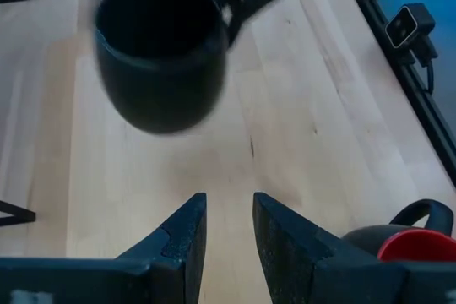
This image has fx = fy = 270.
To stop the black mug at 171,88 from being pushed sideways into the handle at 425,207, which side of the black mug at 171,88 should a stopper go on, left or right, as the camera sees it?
Right

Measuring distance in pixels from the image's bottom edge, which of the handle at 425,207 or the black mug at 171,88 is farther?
The black mug

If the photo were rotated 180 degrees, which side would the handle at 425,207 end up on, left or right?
Left

